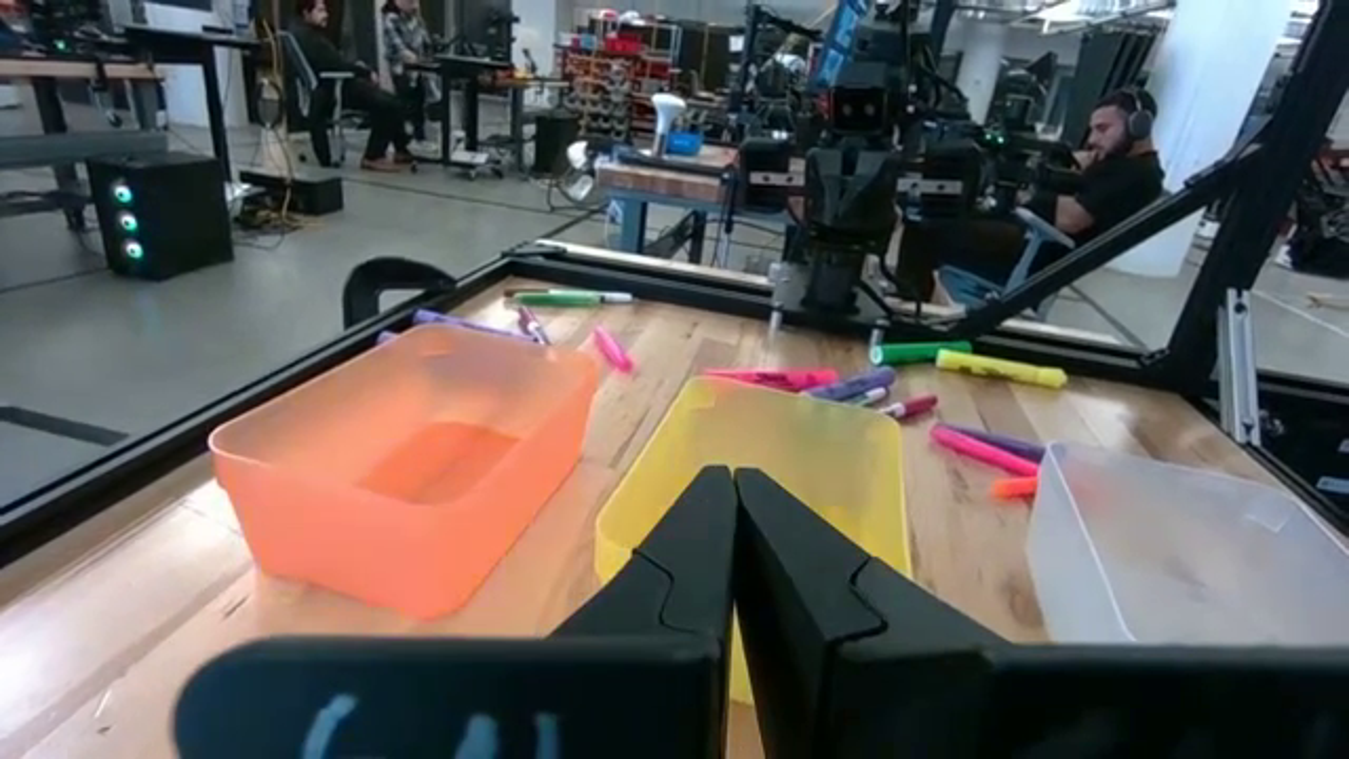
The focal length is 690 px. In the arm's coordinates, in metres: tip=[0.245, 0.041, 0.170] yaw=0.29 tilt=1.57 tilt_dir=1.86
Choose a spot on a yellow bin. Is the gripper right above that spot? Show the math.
Yellow bin: pixel (823, 443)
Where the gripper would land: below the image
Gap right in the image ≈ 0.090 m
Gap up in the image ≈ 0.285 m
Image right, in the arm's axes = (cos(yaw), sin(yaw)) = (cos(0.29), sin(0.29)) = (0.958, 0.286)
Image up, in the arm's axes = (-sin(yaw), cos(yaw)) = (-0.286, 0.958)
Move = gap right × image right + gap up × image up = 0.090 × (0.958, 0.286) + 0.285 × (-0.286, 0.958) = (0.005, 0.299) m
Target = tip + move = (0.245, 0.041) + (0.005, 0.299) = (0.250, 0.340) m
Distance to move = √(0.005² + 0.299²) = 0.299 m
Lined up (within 0.02 m)? 0.299 ≥ 0.02, so no
